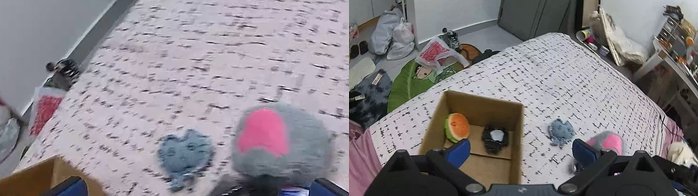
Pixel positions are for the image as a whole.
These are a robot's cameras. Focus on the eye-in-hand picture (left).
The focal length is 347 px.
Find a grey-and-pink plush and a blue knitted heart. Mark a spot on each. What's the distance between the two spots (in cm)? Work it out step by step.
Grey-and-pink plush: pixel (279, 145), depth ≈ 26.8 cm
Blue knitted heart: pixel (185, 155), depth ≈ 37.8 cm
Gap in the image plane ≈ 8.2 cm
Depth gap = 37.8 − 26.8 = 11.0 cm
Total distance = √(gap in the image plane² + depth gap²) = √(8.2² + 11.0²) = 13.7 cm
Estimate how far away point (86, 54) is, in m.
1.645
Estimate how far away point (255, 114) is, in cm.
29.7
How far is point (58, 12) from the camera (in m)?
1.512
